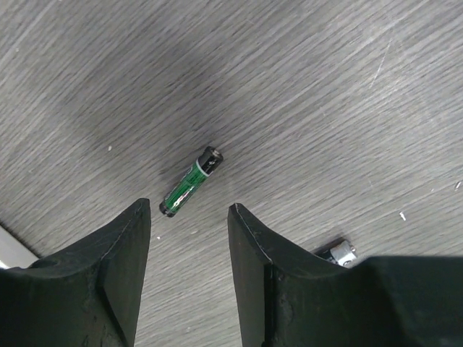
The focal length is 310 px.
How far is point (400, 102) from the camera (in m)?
0.131
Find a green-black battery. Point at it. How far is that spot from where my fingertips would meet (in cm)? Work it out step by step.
Where the fingertips would meet: at (188, 210), depth ≈ 14.9 cm
Green-black battery: at (209, 160), depth ≈ 15.0 cm
Ahead = object depth - fingertip depth = 15.0 - 14.9 = 0.1 cm
Right of the fingertips ≈ 1.0 cm
Down from the fingertips ≈ -2.3 cm
Distance = √(ahead² + right² + down²) = √(0.1² + 1.0² + (-2.3)²) = 2.5 cm
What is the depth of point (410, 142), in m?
0.136
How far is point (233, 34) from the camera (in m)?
0.133
